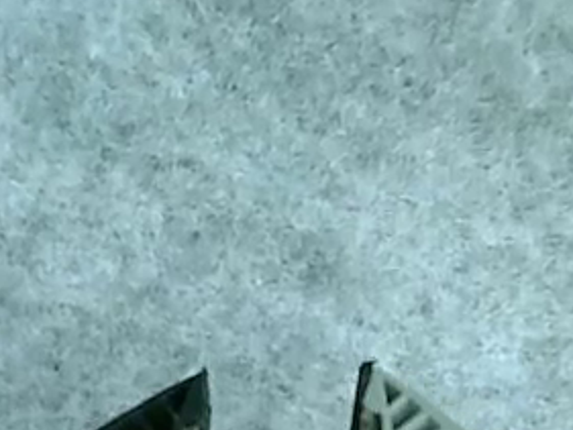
> From this vantage point, how far off is the surface at (219, 104)?
~5.5 inches
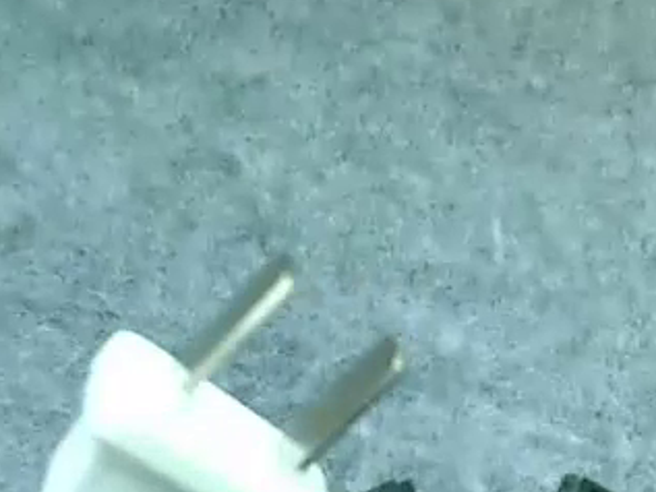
> From this vantage point, how far off is the surface at (94, 164)?
~9.7 inches
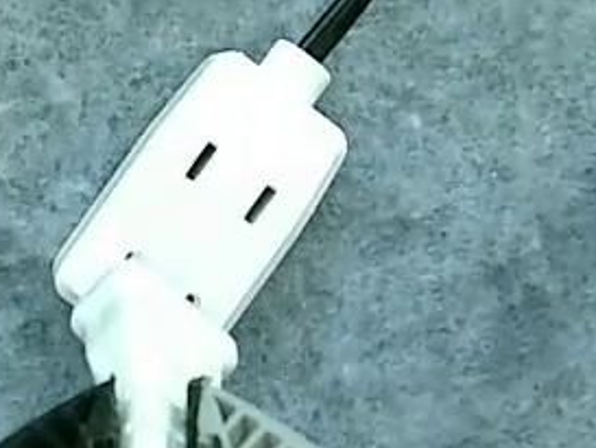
> From this vantage point, how far off is the surface at (289, 328)?
~6.7 inches
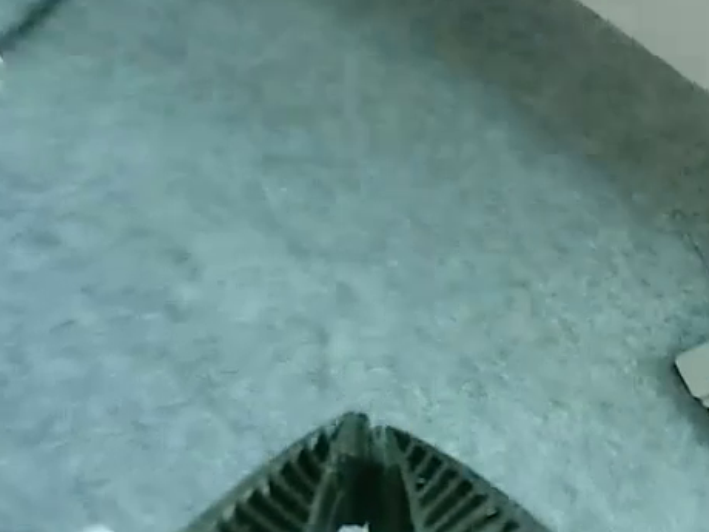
> From this vantage point, how far off is the surface at (213, 33)?
~13.1 inches
